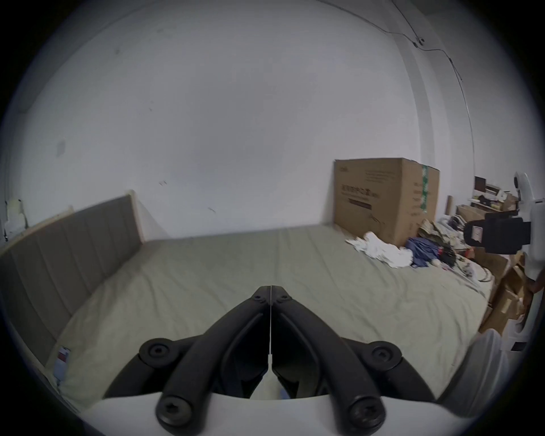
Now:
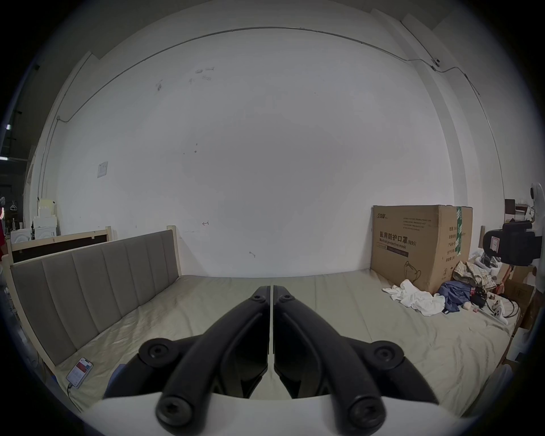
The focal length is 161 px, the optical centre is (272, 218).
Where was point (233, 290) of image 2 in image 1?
[195, 248]
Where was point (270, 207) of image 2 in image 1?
[228, 160]
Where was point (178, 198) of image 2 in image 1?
[135, 160]
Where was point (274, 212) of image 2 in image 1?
[232, 165]
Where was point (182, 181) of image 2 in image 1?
[138, 143]
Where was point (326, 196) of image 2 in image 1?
[285, 148]
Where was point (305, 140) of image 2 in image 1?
[266, 93]
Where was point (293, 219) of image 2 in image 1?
[252, 171]
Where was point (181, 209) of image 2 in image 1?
[138, 172]
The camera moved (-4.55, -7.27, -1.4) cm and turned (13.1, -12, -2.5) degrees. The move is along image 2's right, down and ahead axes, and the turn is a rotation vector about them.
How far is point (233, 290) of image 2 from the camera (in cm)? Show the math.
In image 1: (195, 248)
Lens distortion: too large to triangulate
Depth by eye ≈ 89.0 cm
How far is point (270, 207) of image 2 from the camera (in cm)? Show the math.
In image 1: (228, 160)
Lens distortion: small
Corrected for the turn = (228, 160) rotated by (-13.1, 12, 2.5) degrees = (266, 199)
Shift in y = 199 - 207 = -8 px, too small to triangulate
Depth by eye ≈ 109.9 cm
